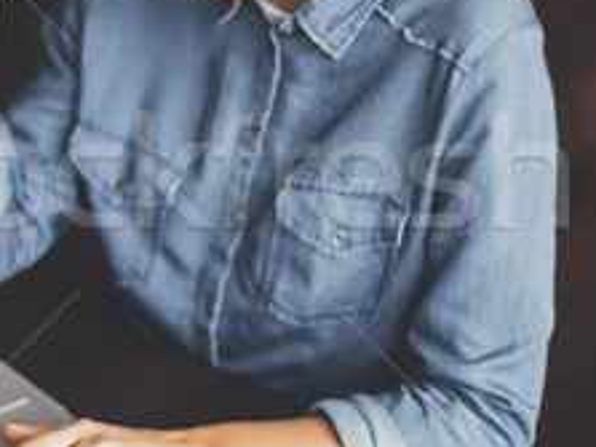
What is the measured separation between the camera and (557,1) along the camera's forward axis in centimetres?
126

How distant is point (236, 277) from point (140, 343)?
0.17 metres

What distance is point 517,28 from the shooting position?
105 cm

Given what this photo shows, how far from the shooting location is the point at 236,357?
4.04 ft

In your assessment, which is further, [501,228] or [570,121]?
[570,121]

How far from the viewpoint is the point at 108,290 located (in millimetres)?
1411

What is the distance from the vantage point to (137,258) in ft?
4.09

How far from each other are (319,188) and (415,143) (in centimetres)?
10

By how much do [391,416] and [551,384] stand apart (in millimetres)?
470

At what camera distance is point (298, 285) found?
1165 millimetres

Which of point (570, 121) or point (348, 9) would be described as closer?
point (348, 9)

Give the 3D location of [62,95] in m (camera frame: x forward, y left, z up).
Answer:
(1.25, 0.23, 0.12)

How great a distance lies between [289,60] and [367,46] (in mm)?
76

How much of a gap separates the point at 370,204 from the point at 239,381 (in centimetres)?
19

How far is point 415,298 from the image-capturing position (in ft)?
3.66

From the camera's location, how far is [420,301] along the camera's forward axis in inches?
42.6

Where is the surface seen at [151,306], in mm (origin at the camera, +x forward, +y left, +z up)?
(1251, 141, -80)

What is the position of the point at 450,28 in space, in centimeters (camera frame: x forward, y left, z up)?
(106, -12, 16)

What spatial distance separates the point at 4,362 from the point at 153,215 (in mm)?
266

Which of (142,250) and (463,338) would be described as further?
(142,250)

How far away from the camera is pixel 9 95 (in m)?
1.56
